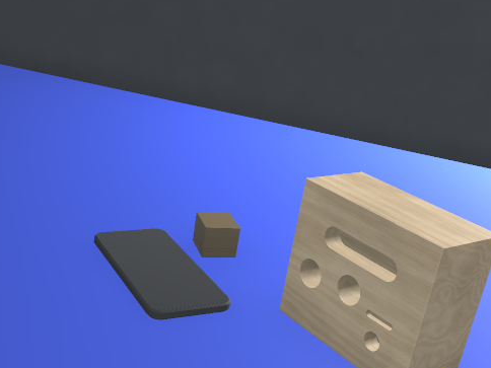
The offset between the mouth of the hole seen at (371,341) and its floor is 13 mm.
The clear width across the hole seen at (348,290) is 22 mm.
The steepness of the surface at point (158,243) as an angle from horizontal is 0 deg.
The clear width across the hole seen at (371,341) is 14 mm.
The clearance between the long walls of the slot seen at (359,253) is 17 mm.
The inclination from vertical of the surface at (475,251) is 0 deg.
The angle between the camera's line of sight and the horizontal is 19 deg.
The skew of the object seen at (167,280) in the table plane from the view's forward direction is 32 deg.
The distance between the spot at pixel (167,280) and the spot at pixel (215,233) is 82 mm.
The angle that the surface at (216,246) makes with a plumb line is 0 deg.
